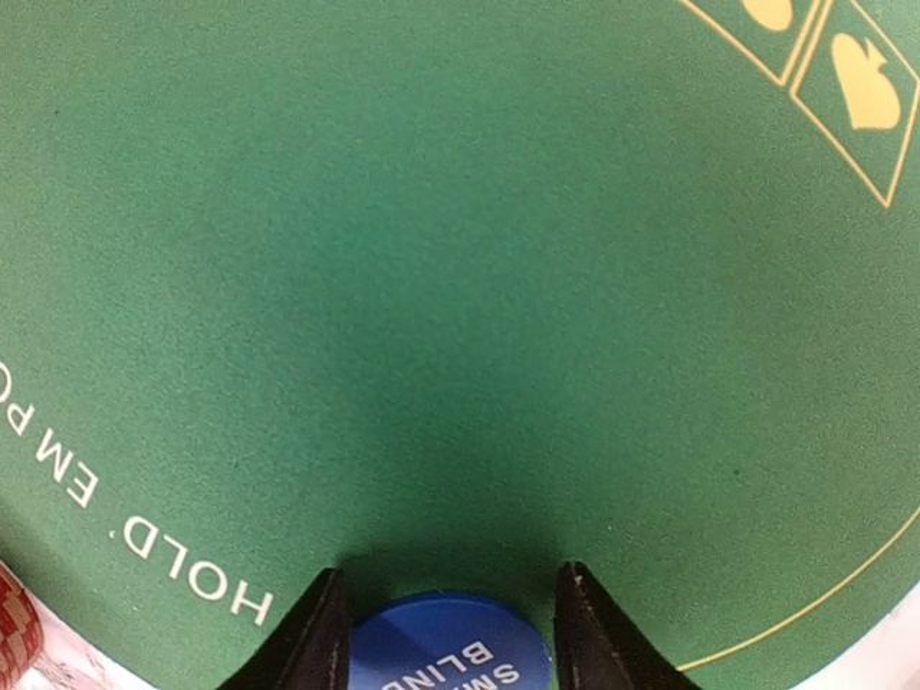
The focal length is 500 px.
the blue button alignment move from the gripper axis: 0.00 m to the left; 0.01 m down
